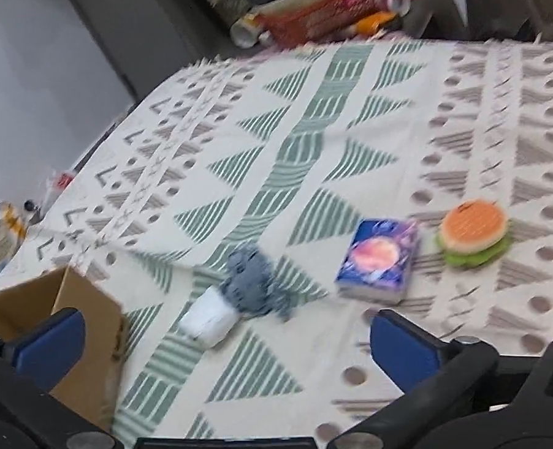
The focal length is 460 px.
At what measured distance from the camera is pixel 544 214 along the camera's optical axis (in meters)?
0.336

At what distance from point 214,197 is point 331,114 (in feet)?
0.561

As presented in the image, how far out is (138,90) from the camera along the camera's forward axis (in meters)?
1.756

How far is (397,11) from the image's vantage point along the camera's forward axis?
2.197 feet

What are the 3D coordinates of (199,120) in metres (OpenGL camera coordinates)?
(-0.111, 0.152, -0.650)

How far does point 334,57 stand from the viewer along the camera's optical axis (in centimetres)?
61.7

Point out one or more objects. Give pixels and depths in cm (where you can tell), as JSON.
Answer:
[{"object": "white soft roll", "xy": [210, 322], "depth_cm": 36.3}, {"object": "plush burger", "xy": [474, 233], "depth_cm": 32.2}, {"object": "blue tissue pack", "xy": [379, 261], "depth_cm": 34.1}, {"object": "open cardboard box", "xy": [84, 298]}]

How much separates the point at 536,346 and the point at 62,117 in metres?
1.664

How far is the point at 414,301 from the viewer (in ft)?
1.088

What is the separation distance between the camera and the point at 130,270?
1.580ft

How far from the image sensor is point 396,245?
13.75 inches

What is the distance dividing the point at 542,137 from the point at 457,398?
0.389 m

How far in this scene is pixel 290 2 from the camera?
63.2cm

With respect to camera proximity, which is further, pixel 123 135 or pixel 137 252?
pixel 123 135

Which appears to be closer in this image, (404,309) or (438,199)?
(404,309)

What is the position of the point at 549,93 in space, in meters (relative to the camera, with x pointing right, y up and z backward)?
(0.293, 0.133, -0.410)

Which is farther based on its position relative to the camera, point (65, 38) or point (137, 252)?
point (65, 38)

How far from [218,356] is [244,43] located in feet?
2.299
